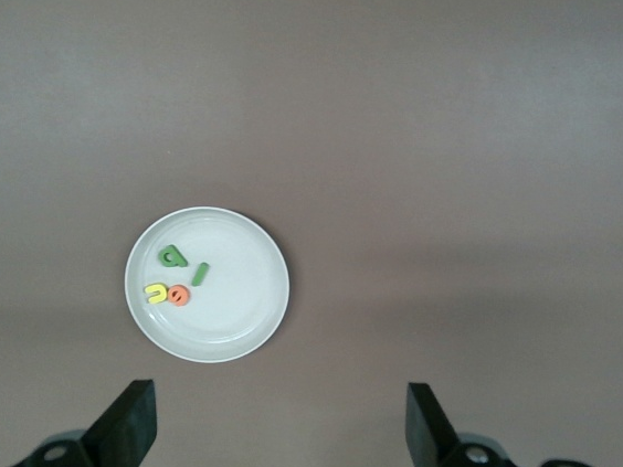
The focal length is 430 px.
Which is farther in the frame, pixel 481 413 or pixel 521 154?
pixel 481 413

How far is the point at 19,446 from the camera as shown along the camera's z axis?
0.576m

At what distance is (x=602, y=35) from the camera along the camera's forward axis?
51.8cm

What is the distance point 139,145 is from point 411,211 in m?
0.344

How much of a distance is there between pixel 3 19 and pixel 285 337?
49.9cm

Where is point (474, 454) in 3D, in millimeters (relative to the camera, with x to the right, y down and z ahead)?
(40, 54, 103)

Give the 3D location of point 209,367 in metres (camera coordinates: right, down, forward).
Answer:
(-0.136, 0.179, 0.569)

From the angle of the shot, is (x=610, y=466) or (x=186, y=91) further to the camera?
(x=610, y=466)

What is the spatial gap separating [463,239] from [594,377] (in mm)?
290

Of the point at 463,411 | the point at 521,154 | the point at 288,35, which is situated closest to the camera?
the point at 288,35

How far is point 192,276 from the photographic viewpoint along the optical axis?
0.540 m

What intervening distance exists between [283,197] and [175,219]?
13.4 centimetres

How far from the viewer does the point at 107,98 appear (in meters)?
0.501

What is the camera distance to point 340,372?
0.580 metres

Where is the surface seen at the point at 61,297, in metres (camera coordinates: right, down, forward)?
(-0.319, 0.082, 0.541)

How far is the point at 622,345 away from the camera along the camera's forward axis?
59.5 centimetres

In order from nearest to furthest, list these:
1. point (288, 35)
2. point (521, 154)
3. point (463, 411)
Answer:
point (288, 35) < point (521, 154) < point (463, 411)

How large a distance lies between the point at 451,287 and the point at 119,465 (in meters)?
0.506

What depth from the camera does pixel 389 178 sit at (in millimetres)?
536

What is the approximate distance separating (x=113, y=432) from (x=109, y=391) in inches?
20.66

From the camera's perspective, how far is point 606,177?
1.806ft

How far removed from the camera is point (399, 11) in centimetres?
50.1
